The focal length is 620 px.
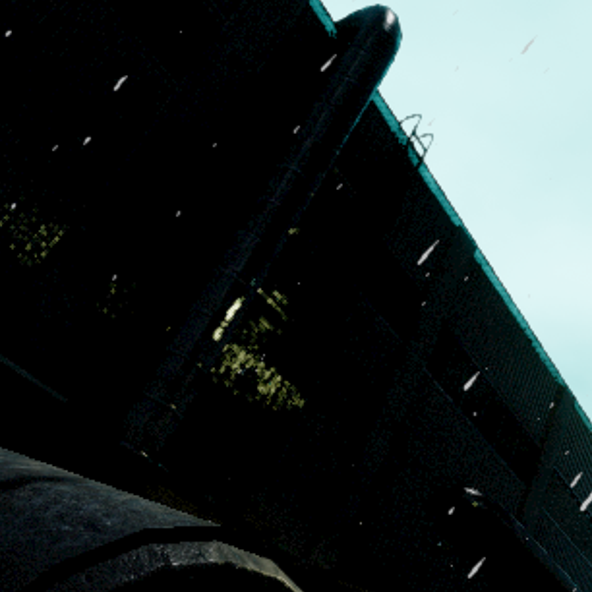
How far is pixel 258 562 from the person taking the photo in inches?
93.8

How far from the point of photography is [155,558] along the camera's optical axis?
206cm

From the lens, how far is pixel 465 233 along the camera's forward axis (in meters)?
17.6

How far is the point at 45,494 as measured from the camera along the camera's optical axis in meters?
2.68

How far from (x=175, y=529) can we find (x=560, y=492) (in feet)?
74.3

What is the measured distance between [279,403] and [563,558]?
14.9m

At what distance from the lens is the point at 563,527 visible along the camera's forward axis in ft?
71.2

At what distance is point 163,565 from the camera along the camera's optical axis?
2.03 meters

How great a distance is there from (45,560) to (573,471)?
2360 centimetres

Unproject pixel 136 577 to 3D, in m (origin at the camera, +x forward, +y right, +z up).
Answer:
(1.96, -0.53, -0.94)

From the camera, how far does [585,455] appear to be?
22785 millimetres

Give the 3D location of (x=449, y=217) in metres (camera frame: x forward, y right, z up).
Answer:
(17.45, 4.22, 2.05)

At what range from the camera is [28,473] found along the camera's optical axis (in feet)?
10.4

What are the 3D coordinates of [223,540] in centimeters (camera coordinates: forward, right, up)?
(233, -29, -97)

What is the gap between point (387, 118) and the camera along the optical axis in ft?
51.7
